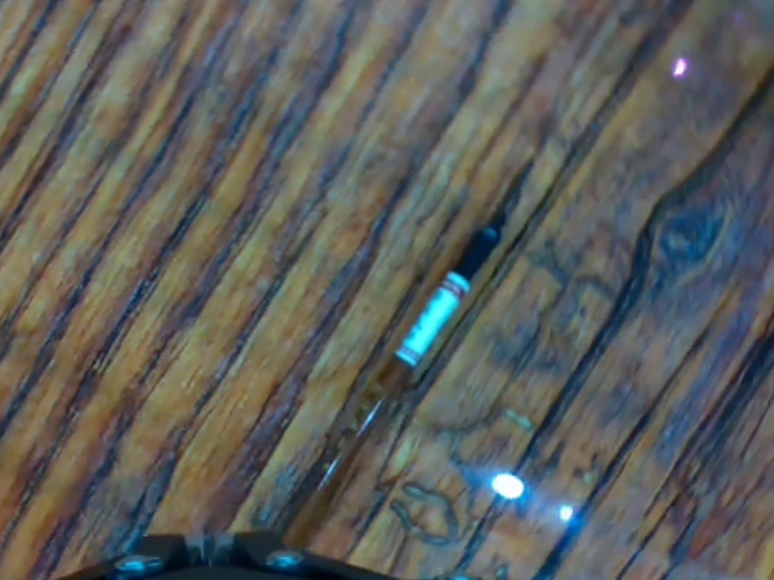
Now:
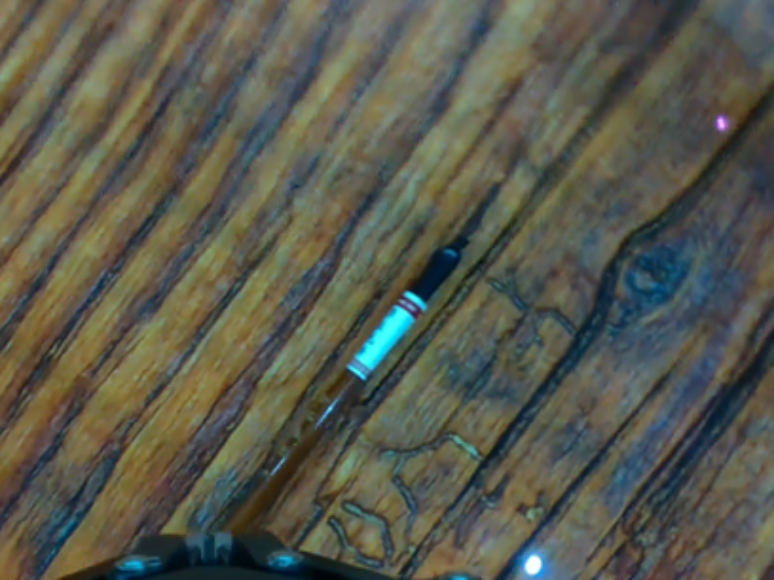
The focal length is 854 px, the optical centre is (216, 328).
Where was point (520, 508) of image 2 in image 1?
[577, 473]
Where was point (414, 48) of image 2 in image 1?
[434, 28]
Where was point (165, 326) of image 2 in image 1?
[209, 330]
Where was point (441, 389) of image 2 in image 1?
[489, 366]
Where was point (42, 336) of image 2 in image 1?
[84, 351]
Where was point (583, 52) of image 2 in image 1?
[604, 24]
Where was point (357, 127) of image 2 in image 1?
[385, 114]
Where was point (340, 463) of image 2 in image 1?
[397, 448]
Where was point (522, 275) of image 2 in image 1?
[560, 247]
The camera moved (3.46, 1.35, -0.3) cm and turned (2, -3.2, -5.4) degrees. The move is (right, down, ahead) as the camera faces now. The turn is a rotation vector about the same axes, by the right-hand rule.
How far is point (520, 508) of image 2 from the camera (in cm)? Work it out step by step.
Same point in image 1: (577, 473)
Lens distortion: small
Corrected for the turn = (577, 473) rotated by (-2, 3.2, 5.4) degrees = (620, 545)
Parallax in x = 620 - 520 = 100 px
Pixels from centre = 620 - 216 = 404 px
Depth = (focal length * move right - pixels from centre * move ahead) / parallax = (854 * 3.46 - 404 * (-0.3)) / 100 = (2954.84 - (-121.2)) / 100 = 3076.04 / 100 = 30.8 cm
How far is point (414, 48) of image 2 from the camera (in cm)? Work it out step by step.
Same point in image 1: (434, 28)
Lens distortion: small
Corrected for the turn = (434, 28) rotated by (-2, 3.2, 5.4) degrees = (509, 80)
Parallax in x = 509 - 414 = 95 px
Pixels from centre = 509 - 216 = 293 px
Depth = (focal length * move right - pixels from centre * move ahead) / parallax = (854 * 3.46 - 293 * (-0.3)) / 95 = (2954.84 - (-87.9)) / 95 = 3042.74 / 95 = 32.0 cm
